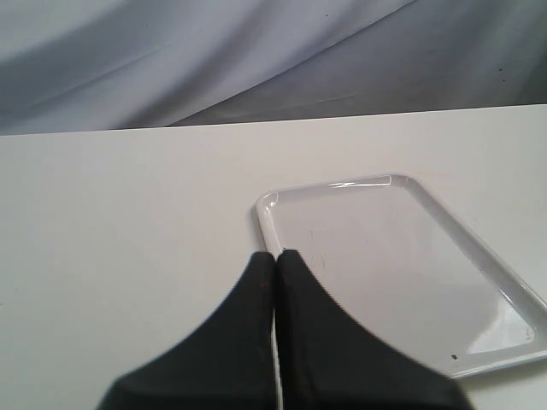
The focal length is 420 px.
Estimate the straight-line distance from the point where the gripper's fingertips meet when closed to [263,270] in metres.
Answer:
0.021

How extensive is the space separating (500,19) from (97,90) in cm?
72.3

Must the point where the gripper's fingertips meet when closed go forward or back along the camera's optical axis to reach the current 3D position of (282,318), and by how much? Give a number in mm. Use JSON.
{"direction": "back", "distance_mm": 24}

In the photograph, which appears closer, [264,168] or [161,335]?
[161,335]

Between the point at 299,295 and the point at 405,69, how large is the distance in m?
0.808

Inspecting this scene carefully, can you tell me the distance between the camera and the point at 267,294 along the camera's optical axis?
0.091 metres

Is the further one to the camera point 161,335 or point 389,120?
point 389,120

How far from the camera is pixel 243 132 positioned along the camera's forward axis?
2.082 ft

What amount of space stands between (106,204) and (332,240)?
0.847ft

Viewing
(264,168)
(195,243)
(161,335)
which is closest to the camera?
(161,335)

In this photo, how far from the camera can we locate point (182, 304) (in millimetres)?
351

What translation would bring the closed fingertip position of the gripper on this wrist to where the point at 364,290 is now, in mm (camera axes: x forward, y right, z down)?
(235, 76, 56)

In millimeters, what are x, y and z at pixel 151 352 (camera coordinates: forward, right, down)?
(314, -89, 123)

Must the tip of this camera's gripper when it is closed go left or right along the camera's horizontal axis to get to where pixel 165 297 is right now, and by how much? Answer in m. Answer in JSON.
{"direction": "left", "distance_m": 0.092}

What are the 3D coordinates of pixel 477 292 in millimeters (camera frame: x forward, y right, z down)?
(350, 169, 88)

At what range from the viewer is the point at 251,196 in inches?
18.98

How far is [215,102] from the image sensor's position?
788 mm

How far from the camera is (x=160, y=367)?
0.062 metres

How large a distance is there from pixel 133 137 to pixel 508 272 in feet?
1.681

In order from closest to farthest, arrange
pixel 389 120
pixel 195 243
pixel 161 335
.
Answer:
pixel 161 335 → pixel 195 243 → pixel 389 120

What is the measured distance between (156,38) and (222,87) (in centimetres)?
14.0

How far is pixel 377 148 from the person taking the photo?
0.579 m

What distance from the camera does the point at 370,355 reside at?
2.58 inches

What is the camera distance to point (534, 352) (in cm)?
30.0

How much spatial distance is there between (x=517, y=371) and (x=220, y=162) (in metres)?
0.390

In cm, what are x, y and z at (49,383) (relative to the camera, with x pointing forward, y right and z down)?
(29.7, -15.6, 13.9)
